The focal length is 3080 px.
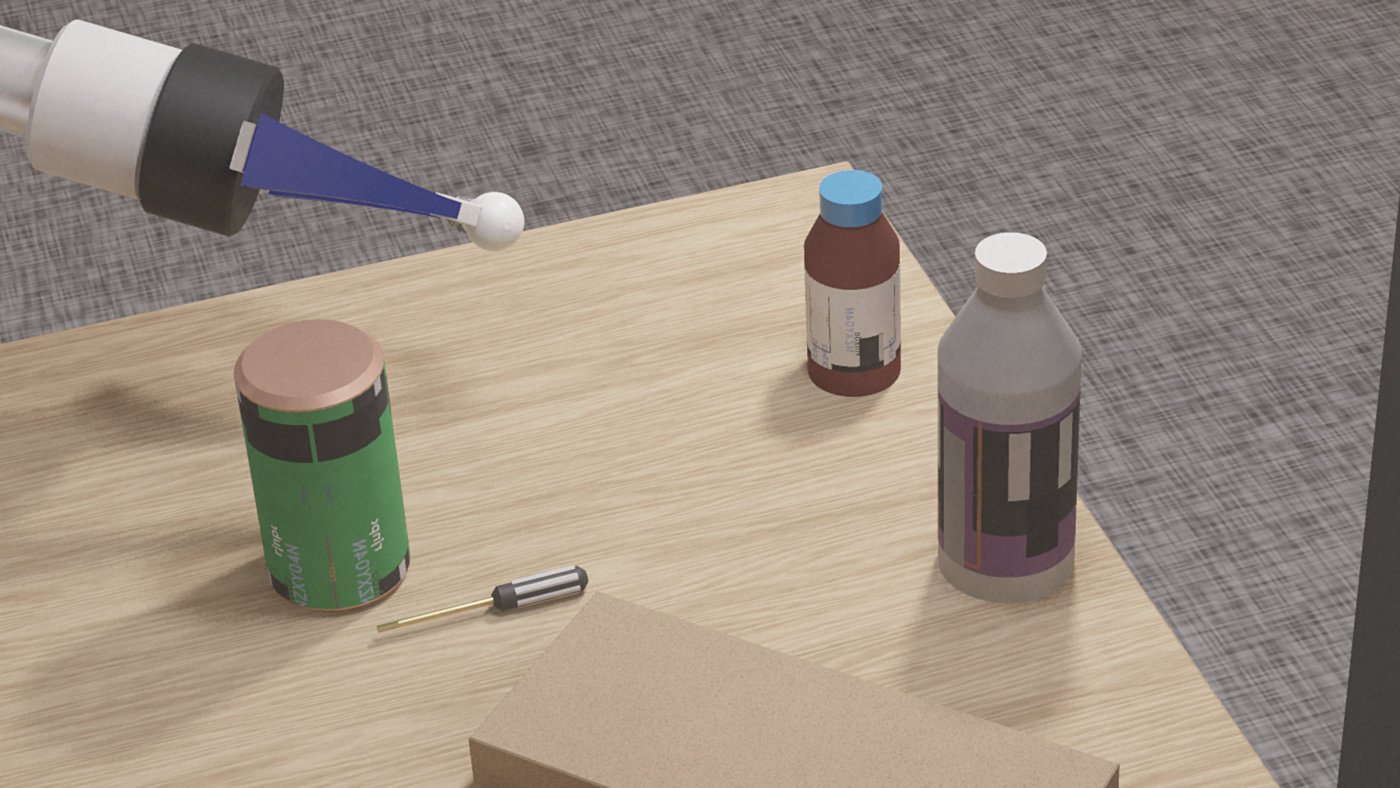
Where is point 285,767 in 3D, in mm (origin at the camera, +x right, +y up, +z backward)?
(-178, -160, -1320)

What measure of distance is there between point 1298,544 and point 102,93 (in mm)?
1251

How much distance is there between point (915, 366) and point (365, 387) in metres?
0.318

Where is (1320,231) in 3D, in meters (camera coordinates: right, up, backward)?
(0.550, 0.144, -2.731)

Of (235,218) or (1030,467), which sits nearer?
(1030,467)

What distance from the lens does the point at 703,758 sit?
1274 mm

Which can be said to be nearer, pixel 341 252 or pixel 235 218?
pixel 235 218

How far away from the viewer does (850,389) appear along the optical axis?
1511mm

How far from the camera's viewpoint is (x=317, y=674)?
4.486 ft

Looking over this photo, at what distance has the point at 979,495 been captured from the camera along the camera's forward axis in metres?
1.352

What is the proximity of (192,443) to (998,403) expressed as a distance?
1.384 ft

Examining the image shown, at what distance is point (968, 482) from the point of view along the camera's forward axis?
1351mm

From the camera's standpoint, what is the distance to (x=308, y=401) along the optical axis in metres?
1.328

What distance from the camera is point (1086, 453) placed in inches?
98.11

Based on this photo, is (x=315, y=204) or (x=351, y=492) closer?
(x=351, y=492)

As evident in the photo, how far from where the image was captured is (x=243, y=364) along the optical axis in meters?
1.350

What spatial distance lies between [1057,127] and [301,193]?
1.571 m

